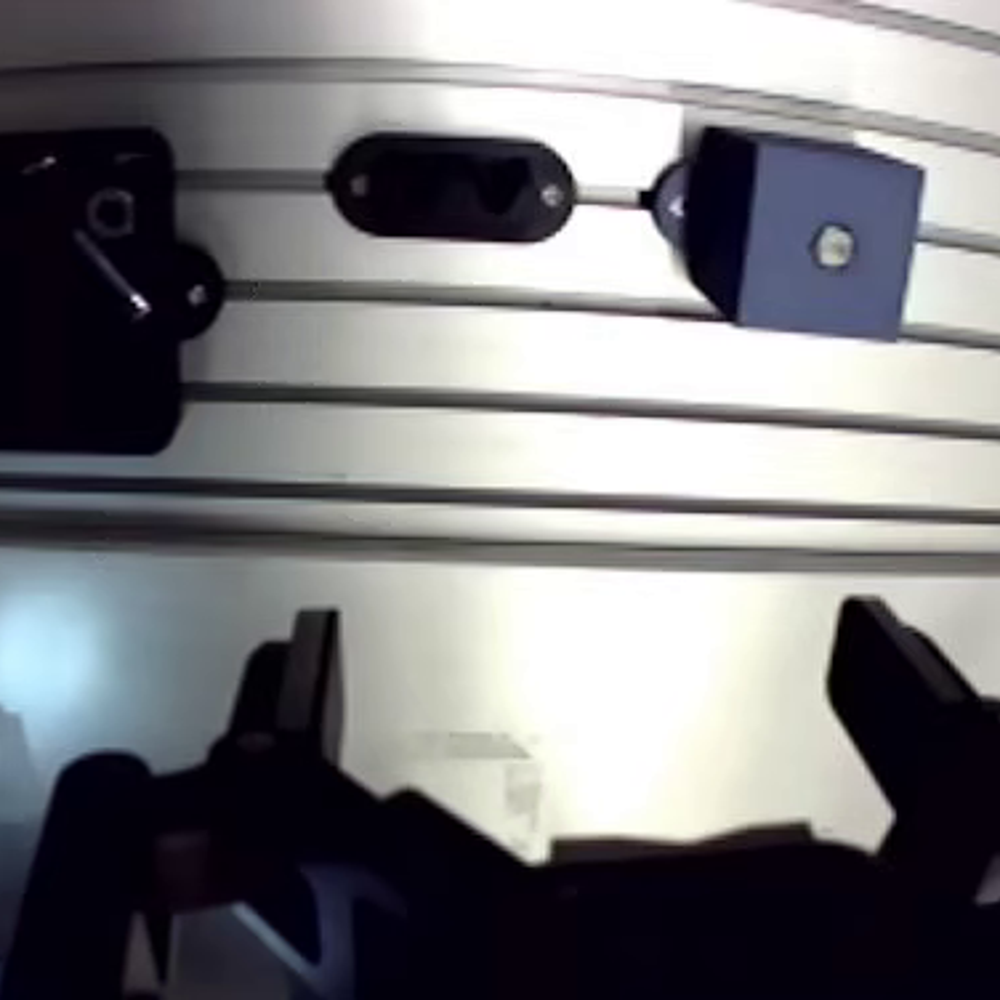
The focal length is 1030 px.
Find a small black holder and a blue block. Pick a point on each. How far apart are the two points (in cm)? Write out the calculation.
Small black holder: pixel (450, 190), depth ≈ 41.5 cm
Blue block: pixel (809, 235), depth ≈ 36.5 cm
Offset across the image ≈ 14.1 cm
Depth offset = 41.5 − 36.5 = 5.0 cm
Distance = √(offset across the image² + depth offset²) = √(14.1² + 5.0²) = 15.0 cm
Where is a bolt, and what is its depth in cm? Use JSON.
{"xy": [115, 275], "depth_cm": 42.8}
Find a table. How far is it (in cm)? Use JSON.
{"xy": [434, 453], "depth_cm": 48.3}
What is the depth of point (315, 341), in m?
0.458
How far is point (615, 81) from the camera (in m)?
0.409
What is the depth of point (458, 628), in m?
0.513
